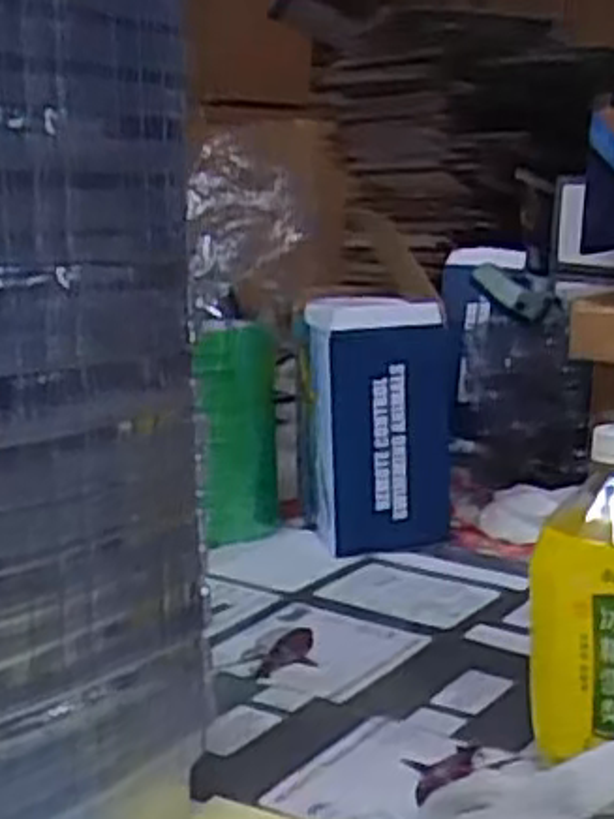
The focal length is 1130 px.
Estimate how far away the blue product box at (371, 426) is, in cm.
101.9
